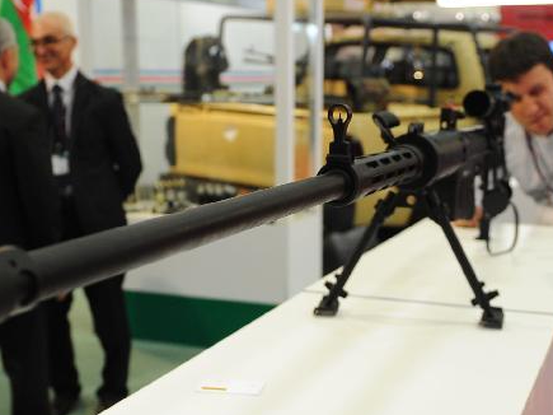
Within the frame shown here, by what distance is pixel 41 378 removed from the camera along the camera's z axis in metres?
3.01

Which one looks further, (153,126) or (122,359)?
(153,126)

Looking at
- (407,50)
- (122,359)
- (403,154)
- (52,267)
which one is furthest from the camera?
(407,50)

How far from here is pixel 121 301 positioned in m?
3.90

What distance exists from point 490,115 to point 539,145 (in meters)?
0.54

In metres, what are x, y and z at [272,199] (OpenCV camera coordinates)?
(-0.01, -0.01, 1.00)

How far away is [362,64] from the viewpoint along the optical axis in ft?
20.9

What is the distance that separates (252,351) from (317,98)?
119 inches

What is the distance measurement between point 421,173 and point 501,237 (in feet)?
4.22

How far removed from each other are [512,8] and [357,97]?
603 centimetres

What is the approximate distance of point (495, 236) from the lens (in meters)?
2.98

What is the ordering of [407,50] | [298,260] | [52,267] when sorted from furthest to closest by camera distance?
[407,50] → [298,260] → [52,267]

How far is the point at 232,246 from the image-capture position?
4.56m

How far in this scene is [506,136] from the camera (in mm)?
3059

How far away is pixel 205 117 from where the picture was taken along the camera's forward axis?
4.63 metres

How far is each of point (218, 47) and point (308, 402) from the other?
374 cm

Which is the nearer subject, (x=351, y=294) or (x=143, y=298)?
(x=351, y=294)

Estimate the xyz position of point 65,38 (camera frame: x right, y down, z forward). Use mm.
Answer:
(-886, -709, 3513)

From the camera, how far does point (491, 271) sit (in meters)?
2.47

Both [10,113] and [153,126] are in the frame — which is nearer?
[10,113]

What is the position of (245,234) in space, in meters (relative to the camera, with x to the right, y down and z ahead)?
(-0.16, 0.14, 4.51)

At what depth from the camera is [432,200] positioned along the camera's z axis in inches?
77.2

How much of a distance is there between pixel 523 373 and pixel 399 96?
15.1 feet
